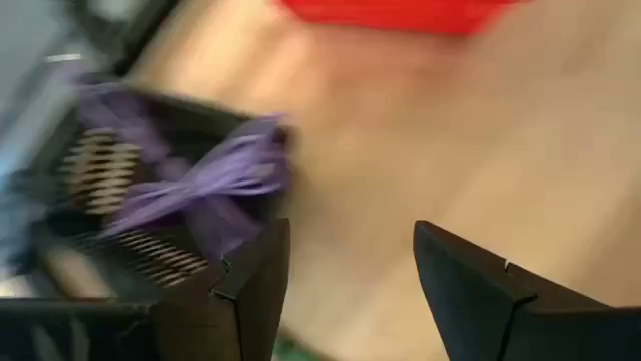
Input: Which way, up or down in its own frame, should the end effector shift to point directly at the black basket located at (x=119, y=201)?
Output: Move down.
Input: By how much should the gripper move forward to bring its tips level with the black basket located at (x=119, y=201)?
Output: 5.0 inches ahead.
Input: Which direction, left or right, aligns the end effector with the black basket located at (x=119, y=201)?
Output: From what I can see, left.
